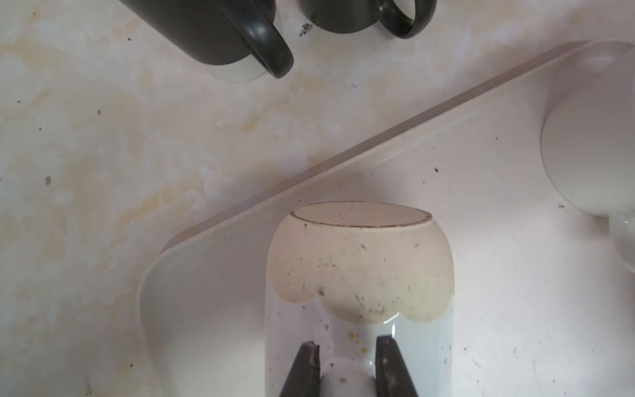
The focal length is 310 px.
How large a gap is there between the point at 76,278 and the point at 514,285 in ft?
1.020

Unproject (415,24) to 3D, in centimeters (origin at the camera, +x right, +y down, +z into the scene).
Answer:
(6.0, -10.0, 18.0)

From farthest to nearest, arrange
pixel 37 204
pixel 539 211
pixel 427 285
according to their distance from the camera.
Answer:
1. pixel 37 204
2. pixel 539 211
3. pixel 427 285

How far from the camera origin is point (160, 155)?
248 mm

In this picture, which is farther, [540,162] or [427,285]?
[540,162]

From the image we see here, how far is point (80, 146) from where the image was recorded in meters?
0.261

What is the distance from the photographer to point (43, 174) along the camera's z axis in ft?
0.865

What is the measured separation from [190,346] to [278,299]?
0.131 meters

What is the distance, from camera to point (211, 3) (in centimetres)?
15.4

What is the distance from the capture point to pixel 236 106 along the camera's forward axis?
24.1 cm

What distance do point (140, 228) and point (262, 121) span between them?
11.8 centimetres

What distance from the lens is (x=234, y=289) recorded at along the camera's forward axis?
22.3cm

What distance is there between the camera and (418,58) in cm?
22.0

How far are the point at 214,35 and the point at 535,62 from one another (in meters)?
0.217

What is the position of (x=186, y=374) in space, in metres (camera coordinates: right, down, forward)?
(-0.087, 0.111, 0.222)

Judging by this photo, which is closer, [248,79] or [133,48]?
[248,79]

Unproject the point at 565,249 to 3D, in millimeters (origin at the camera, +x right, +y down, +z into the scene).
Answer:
(161, 31, 187)

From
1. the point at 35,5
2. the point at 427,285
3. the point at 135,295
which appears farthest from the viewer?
the point at 35,5

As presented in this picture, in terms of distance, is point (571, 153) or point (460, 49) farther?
point (460, 49)

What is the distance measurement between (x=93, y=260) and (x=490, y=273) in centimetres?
28.5

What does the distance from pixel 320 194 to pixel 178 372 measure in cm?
14.9

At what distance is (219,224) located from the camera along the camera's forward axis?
0.224 metres

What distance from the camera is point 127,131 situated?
0.838ft
